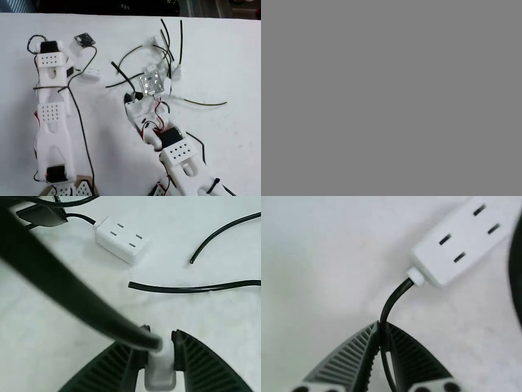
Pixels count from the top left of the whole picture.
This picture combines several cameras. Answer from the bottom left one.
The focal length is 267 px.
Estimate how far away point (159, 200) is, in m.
0.312
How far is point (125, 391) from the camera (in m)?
0.096
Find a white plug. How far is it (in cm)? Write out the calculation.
Position in the image: (159, 373)
Edges: (147, 364), (173, 364)
Apparent span = 173 − 147 = 26 px
Physical span ≈ 1.2 cm
Depth = focal length × physical span / apparent span = 267 × 1.2 / 26 = 12.3 cm
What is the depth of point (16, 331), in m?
0.256
